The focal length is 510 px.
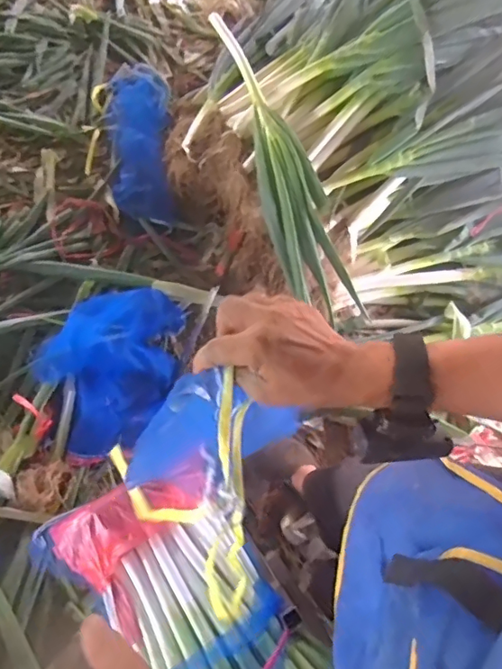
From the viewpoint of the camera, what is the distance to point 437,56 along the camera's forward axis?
3.511ft

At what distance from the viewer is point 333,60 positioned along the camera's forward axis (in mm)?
1110

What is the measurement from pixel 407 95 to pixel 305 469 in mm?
837

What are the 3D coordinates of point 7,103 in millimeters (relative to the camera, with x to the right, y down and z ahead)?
(-649, -617, 1376)

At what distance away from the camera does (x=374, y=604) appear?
553 mm

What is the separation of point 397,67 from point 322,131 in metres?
0.201

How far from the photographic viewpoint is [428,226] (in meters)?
1.241

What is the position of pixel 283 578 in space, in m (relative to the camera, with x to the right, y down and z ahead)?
(0.058, 0.436, 0.917)

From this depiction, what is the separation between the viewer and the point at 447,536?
0.485 m

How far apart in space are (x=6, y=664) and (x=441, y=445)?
3.207ft

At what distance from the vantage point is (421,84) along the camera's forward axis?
1088 mm

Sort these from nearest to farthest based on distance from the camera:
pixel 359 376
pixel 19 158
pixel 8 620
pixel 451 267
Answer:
1. pixel 359 376
2. pixel 8 620
3. pixel 451 267
4. pixel 19 158

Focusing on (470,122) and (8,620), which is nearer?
(8,620)

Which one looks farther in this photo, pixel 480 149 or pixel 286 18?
pixel 286 18

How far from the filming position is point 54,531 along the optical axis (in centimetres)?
85.9

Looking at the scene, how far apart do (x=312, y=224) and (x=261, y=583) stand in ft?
2.327

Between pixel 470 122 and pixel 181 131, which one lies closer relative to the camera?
pixel 470 122

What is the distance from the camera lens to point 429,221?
1239 millimetres

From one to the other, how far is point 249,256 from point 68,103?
69.2cm

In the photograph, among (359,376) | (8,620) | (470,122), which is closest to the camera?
(359,376)

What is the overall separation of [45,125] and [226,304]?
1176 mm

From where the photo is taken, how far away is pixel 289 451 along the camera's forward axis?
1.117m

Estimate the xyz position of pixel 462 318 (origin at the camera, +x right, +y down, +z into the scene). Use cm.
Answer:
(49.8, -3.8, 120.6)
